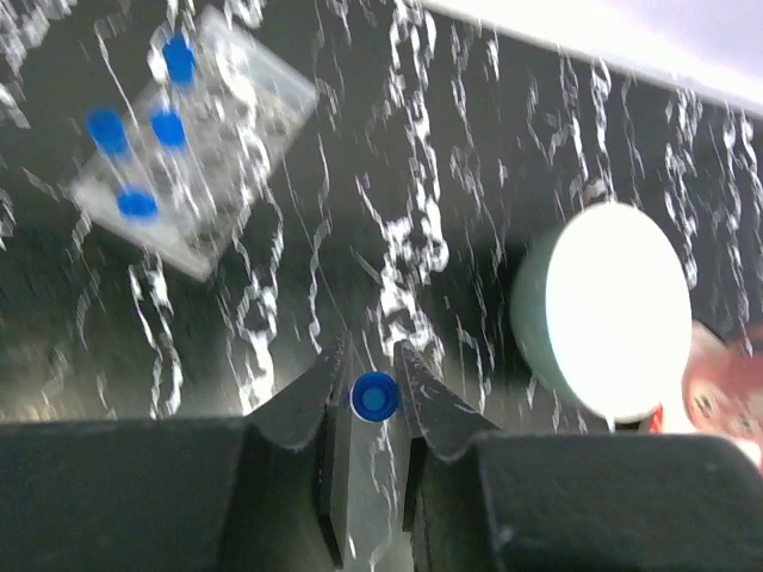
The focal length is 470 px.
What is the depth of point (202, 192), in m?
0.287
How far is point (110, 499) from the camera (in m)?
0.031
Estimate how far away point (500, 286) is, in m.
0.384
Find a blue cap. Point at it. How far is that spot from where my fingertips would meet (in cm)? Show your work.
Where the fingertips would meet: pixel (377, 350), depth ≈ 14.9 cm
Blue cap: pixel (374, 398), depth ≈ 12.4 cm
Forward = object depth − fingertip depth = 12.4 − 14.9 = -2.5 cm
Right of the fingertips ≈ 0.0 cm
Down from the fingertips ≈ 0.9 cm
Total distance = √(forward² + right² + down²) = √((-2.5)² + 0.0² + 0.9²) = 2.7 cm
